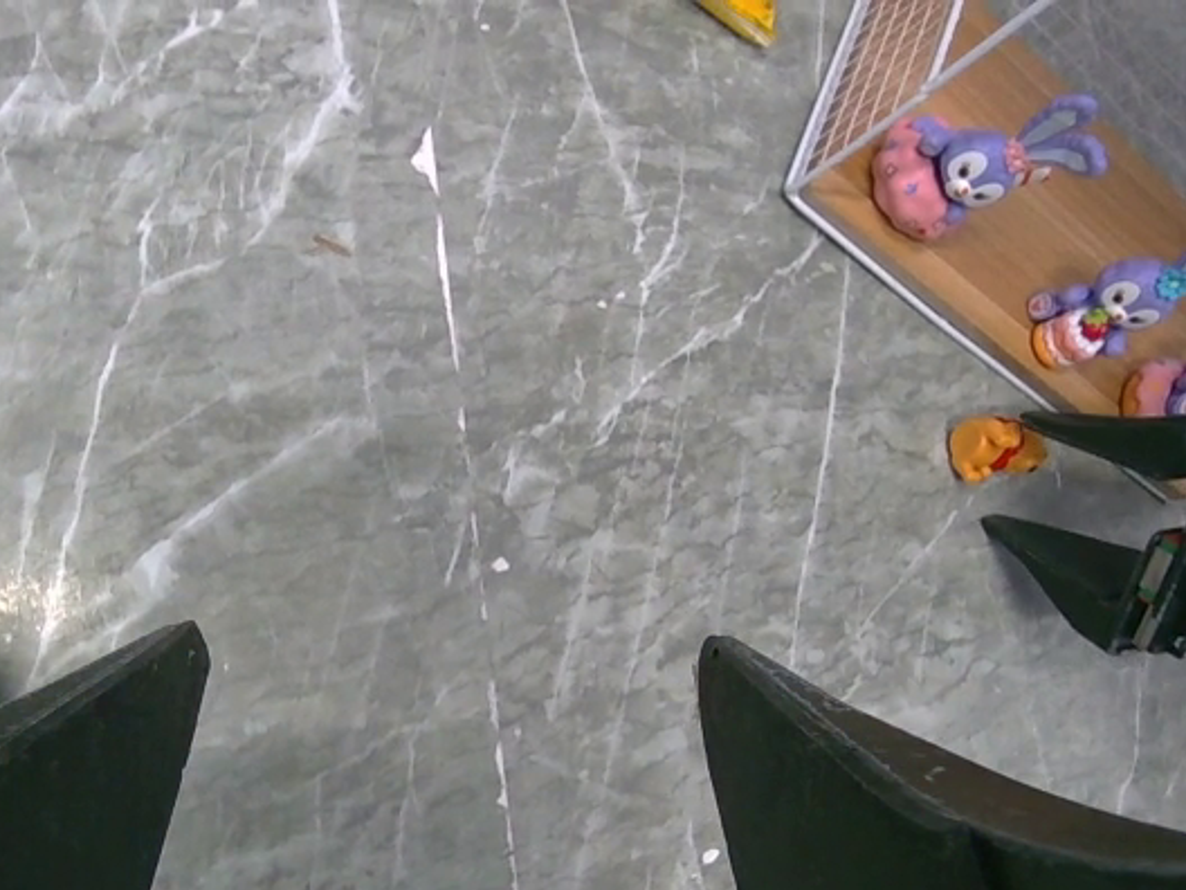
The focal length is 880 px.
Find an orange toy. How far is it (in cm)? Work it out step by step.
Location: (987, 443)
Endpoints: (990, 415), (1001, 471)
Span in pixels = √((1001 − 990)² + (471 − 415)²) = 57 px
Real span ≈ 2.9 cm
Depth = focal length × real span ÷ span in pixels = 880 × 2.9 ÷ 57 = 44.8 cm
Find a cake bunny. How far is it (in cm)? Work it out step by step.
Location: (1086, 320)
Endpoints: (1105, 266), (1131, 330)
Span in pixels = √((1131 − 1105)² + (330 − 266)²) = 69 px
Real span ≈ 3.5 cm
Depth = focal length × real span ÷ span in pixels = 880 × 3.5 ÷ 69 = 44.6 cm
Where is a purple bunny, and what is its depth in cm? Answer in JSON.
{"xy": [982, 162], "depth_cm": 37.7}
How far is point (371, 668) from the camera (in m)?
0.305
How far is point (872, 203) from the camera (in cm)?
41.8
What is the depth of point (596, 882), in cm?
32.5
